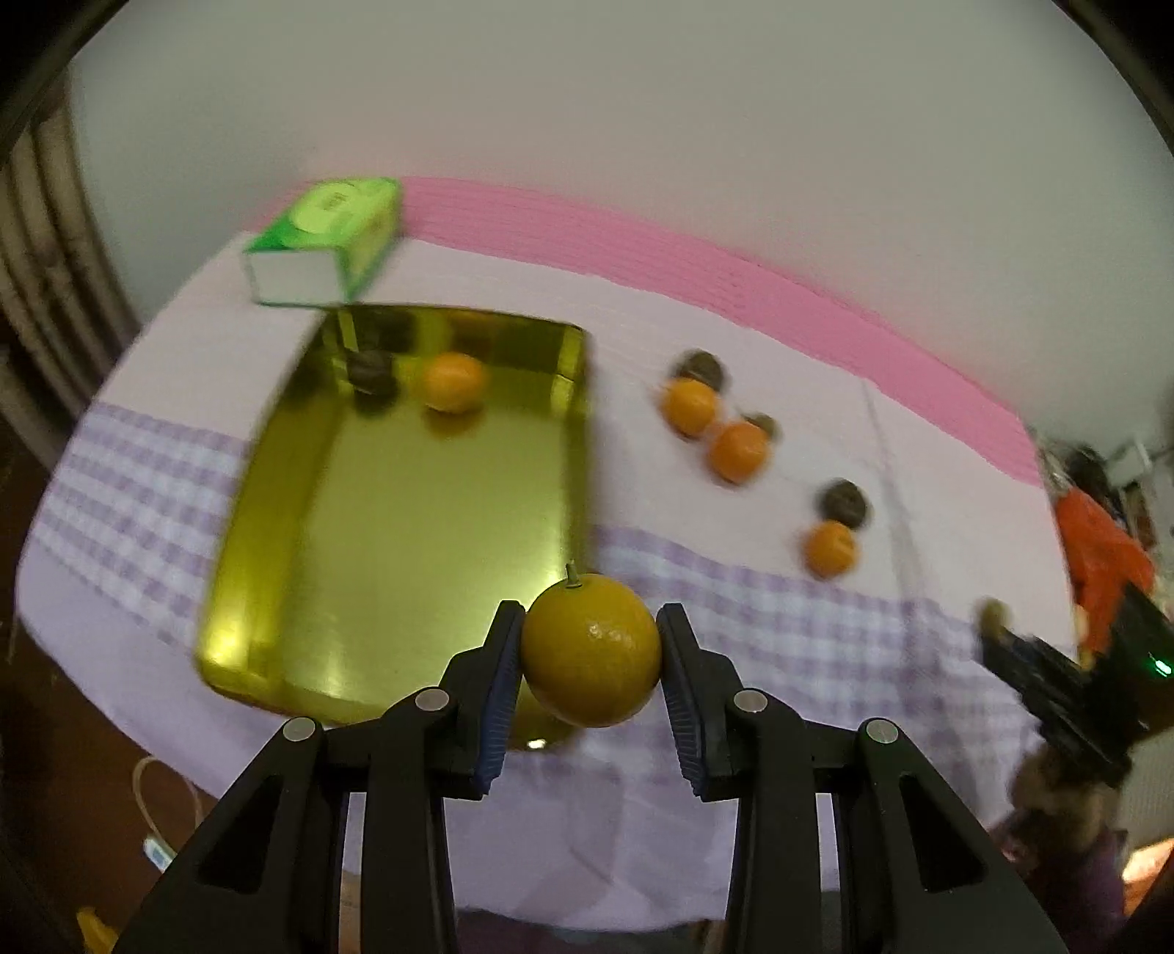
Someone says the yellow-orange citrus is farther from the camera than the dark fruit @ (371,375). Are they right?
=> no
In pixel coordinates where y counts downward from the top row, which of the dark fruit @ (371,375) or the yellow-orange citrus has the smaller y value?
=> the dark fruit
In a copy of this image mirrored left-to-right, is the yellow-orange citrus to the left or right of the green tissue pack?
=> left
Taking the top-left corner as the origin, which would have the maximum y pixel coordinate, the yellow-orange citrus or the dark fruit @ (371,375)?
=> the yellow-orange citrus
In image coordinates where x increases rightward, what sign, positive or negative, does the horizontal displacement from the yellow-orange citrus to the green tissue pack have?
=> negative
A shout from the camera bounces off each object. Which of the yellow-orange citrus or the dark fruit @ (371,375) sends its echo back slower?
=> the dark fruit
